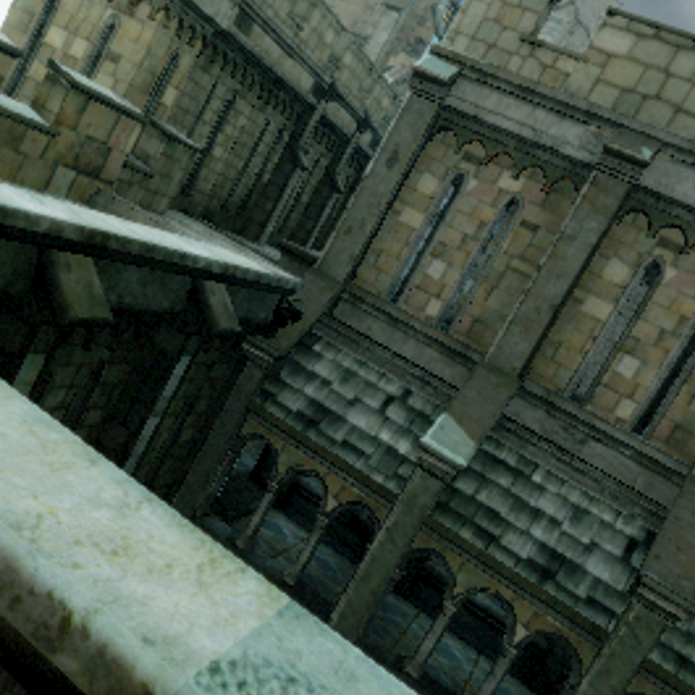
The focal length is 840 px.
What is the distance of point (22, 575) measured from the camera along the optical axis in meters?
1.99

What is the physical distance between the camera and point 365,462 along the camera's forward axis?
1345cm

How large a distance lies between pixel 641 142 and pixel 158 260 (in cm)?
785

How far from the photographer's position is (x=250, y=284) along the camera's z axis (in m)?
11.8

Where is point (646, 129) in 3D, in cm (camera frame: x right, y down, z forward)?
(429, -328, 1335)

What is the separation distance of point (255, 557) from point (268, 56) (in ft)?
36.1

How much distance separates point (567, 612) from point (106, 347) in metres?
7.44

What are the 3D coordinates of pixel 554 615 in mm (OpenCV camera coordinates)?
(2749, 3696, 12883)

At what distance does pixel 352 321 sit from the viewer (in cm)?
1487

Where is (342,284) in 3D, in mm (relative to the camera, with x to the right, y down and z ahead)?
(-175, -1117, 14650)

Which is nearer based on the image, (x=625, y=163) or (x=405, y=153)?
(x=625, y=163)

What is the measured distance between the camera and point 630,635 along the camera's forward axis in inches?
486

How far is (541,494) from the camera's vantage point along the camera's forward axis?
44.4 ft

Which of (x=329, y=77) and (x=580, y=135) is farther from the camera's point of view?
(x=329, y=77)

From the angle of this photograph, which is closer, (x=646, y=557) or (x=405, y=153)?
(x=646, y=557)

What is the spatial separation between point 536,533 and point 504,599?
1.05 metres

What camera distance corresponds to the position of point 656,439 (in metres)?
13.7

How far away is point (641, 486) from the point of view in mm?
13700

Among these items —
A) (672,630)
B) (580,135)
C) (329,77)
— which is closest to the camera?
(672,630)

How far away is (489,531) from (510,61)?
7.37 m

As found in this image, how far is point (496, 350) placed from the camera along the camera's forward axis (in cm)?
1401

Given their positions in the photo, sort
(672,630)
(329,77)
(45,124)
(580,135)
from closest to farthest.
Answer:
(45,124) < (672,630) < (580,135) < (329,77)

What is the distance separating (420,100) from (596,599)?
26.3 ft
